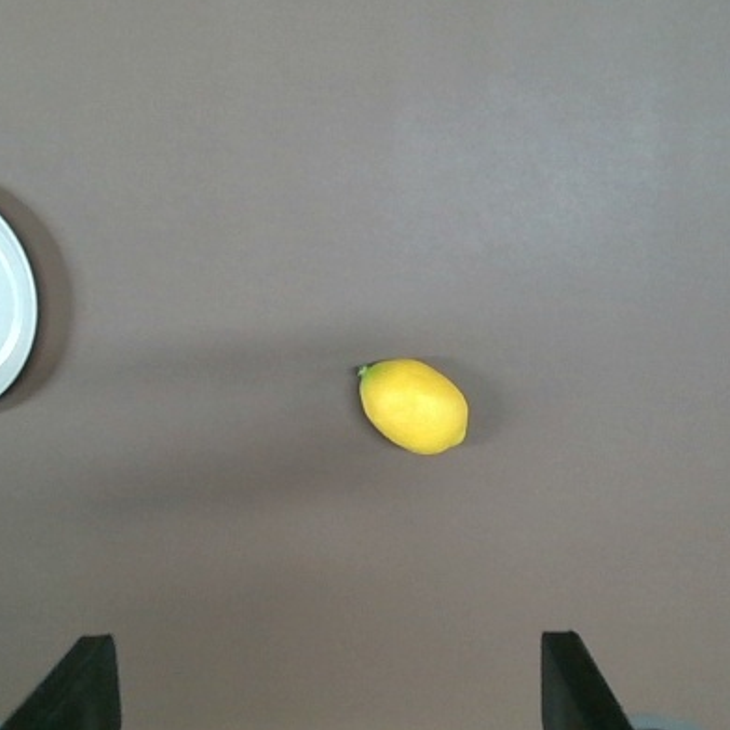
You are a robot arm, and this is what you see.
How far ahead of your fingertips is the lemon, counting only the way the gripper faces?
a. 0.180 m b. 0.364 m
Answer: b
You're looking through the wrist camera. How would you move to aim straight at the lemon?
a. left 0.040 m, then up 0.000 m b. right 0.040 m, then up 0.000 m
Answer: b
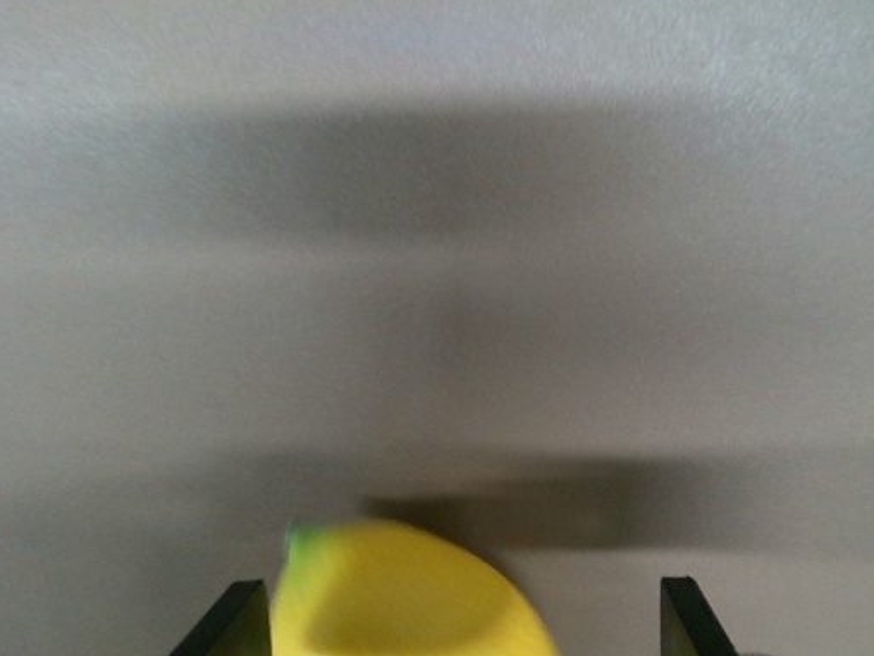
You're looking through the wrist camera. How would you move to aim straight at the lemon?
Answer: Left 0.010 m, then down 0.002 m
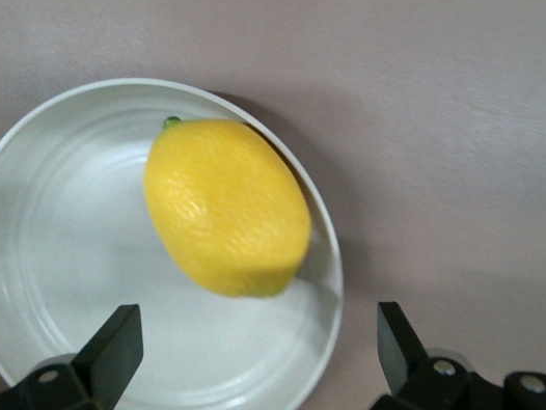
You're looking through the wrist camera. How would you move to aim straight at the lemon?
a. left 0.012 m, then up 0.043 m b. left 0.012 m, then down 0.043 m
Answer: a
